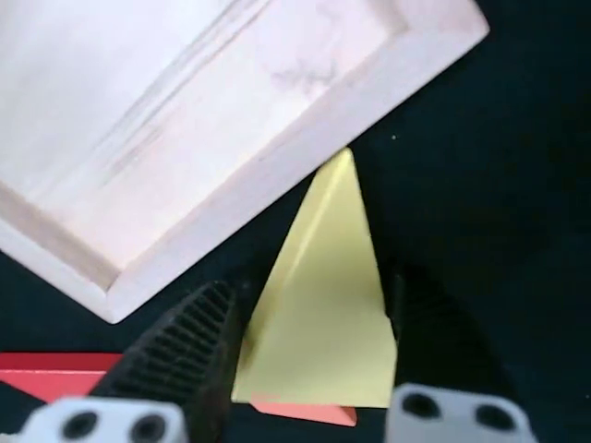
(1) Between the point at (343, 423) and the point at (475, 300), which is further from where the shot was taken?
Solution: The point at (343, 423)
(2) I need the actual distance from the point at (74, 261) to the point at (343, 423), not the on-screen one.
Solution: About 10.1 cm
(3) How much more depth does the point at (103, 369) have than the point at (74, 261)?
Solution: About 2.2 cm
(4) what depth is the point at (63, 287) at
Solution: About 12.0 cm
(5) What depth would a depth sensor at the camera report for the point at (554, 117)?
Solution: About 8.9 cm
(6) How far off is the point at (198, 94) from whoever took this picture?
Solution: About 9.1 cm
(7) how far apart the point at (554, 117) and the point at (198, 94)
Solution: About 7.6 cm
